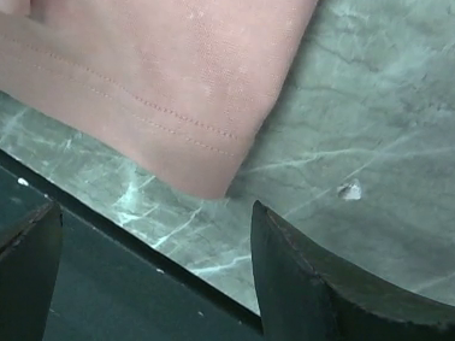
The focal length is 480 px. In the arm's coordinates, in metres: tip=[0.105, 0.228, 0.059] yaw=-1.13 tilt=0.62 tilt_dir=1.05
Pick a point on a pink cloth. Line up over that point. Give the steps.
Pink cloth: pixel (139, 4)
Going straight down, the gripper lands at: (190, 178)
Offset right in the image ≈ -0.025 m
Offset up in the image ≈ 0.060 m
Image right, in the arm's axes = (cos(yaw), sin(yaw)) = (cos(-1.13), sin(-1.13)) = (0.427, -0.904)
Image up, in the arm's axes = (-sin(yaw), cos(yaw)) = (0.904, 0.427)
Move = offset right × image right + offset up × image up = -0.025 × (0.427, -0.904) + 0.060 × (0.904, 0.427) = (0.044, 0.048) m
New position = tip + move = (0.105, 0.228) + (0.044, 0.048) = (0.149, 0.276) m
Length of the move = √(0.044² + 0.048²) = 0.065 m
Lined up to begin with (within 0.02 m)? 0.065 ≥ 0.02, so no
